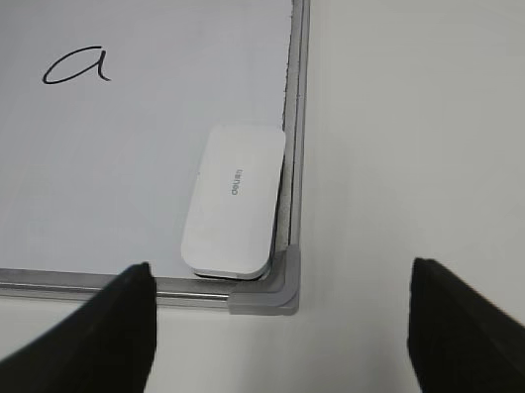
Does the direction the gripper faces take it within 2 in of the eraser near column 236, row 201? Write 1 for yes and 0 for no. 0
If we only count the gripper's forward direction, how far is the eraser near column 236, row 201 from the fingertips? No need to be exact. 8 in.
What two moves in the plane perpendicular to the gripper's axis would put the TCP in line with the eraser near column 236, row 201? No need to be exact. Left: 1 in, down: 3 in.
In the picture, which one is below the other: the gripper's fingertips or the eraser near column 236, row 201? The gripper's fingertips.
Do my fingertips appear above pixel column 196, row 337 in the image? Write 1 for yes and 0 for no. 1.
